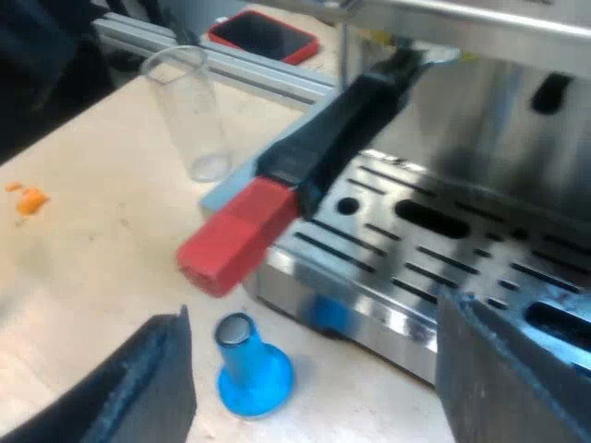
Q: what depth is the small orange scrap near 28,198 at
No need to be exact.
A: 0.54 metres.
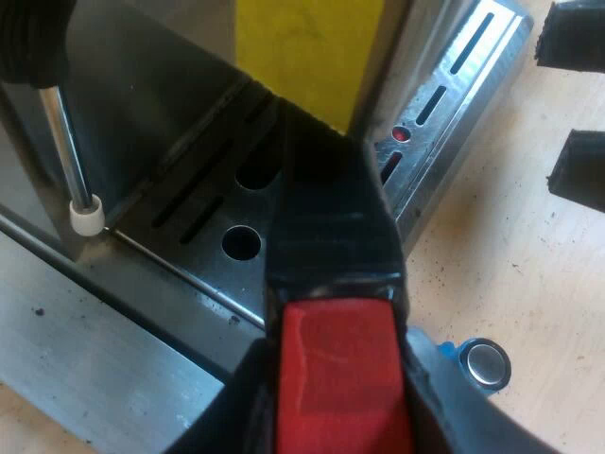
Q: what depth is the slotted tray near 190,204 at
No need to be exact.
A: 0.28 metres.
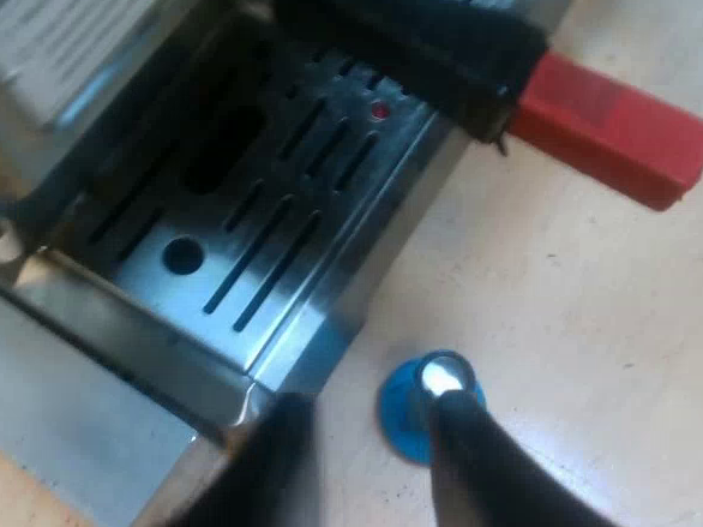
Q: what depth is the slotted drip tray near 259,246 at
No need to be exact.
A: 0.32 metres.
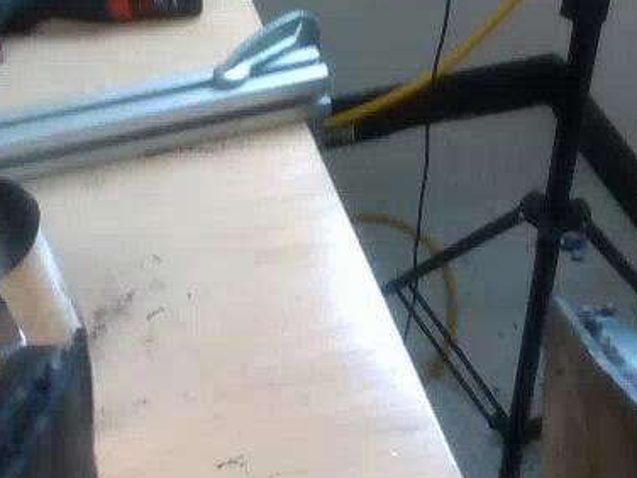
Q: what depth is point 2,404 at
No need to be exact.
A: 0.10 metres.
